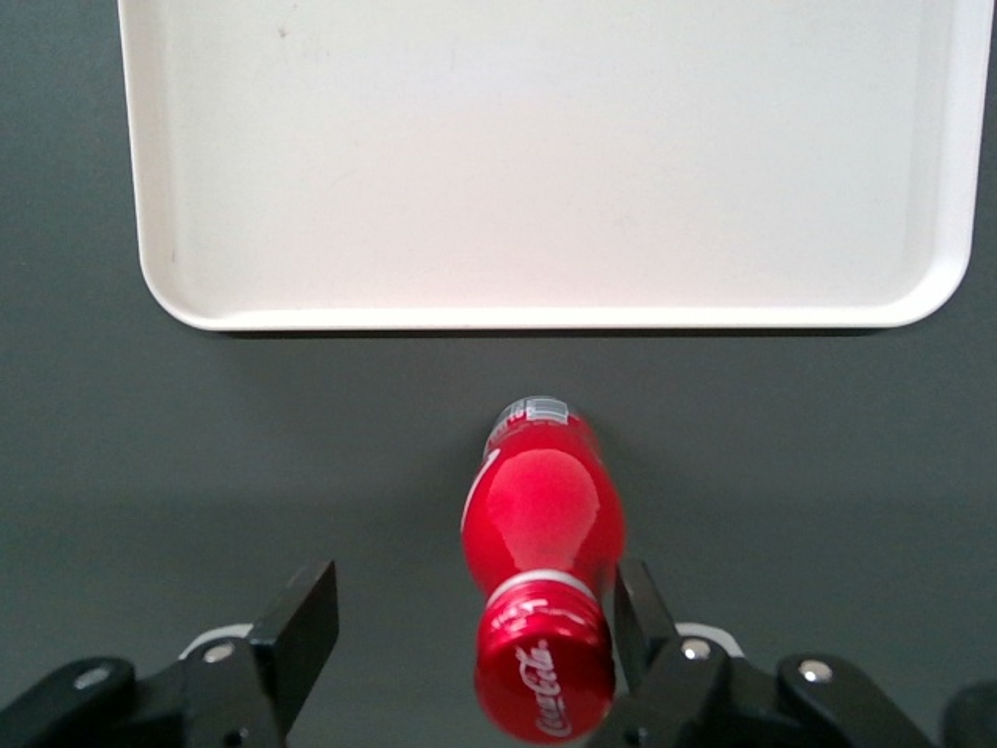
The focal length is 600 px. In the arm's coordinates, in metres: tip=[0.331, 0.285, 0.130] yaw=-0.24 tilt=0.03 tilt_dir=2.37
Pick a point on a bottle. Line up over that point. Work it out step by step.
Bottle: at (544, 522)
Spot straight below the gripper: (471, 562)
Gap right in the picture ≈ 0.020 m
Gap up in the picture ≈ 0.011 m
Picture right, in the arm's axes = (cos(yaw), sin(yaw)) = (cos(-0.24), sin(-0.24)) = (0.971, -0.238)
Picture up, in the arm's axes = (-sin(yaw), cos(yaw)) = (0.238, 0.971)
Move = gap right * picture right + gap up * picture up = 0.020 * (0.971, -0.238) + 0.011 * (0.238, 0.971) = (0.022, 0.006) m
New position = tip + move = (0.331, 0.285) + (0.022, 0.006) = (0.353, 0.291) m
Distance to move = sqrt(0.022^2 + 0.006^2) = 0.023 m
Already lined up (within 0.02 m)? 0.023 >= 0.02, so no
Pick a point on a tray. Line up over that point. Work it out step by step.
Tray: at (546, 156)
Spot straight below the gripper: (471, 562)
Gap right in the picture ≈ 0.028 m
Gap up in the picture ≈ 0.139 m
Picture right, in the arm's axes = (cos(yaw), sin(yaw)) = (cos(-0.24), sin(-0.24)) = (0.971, -0.238)
Picture up, in the arm's axes = (-sin(yaw), cos(yaw)) = (0.238, 0.971)
Move = gap right * picture right + gap up * picture up = 0.028 * (0.971, -0.238) + 0.139 * (0.238, 0.971) = (0.060, 0.128) m
New position = tip + move = (0.331, 0.285) + (0.060, 0.128) = (0.391, 0.413) m
Distance to move = sqrt(0.060^2 + 0.128^2) = 0.141 m
Already lined up (within 0.02 m)? 0.141 >= 0.02, so no
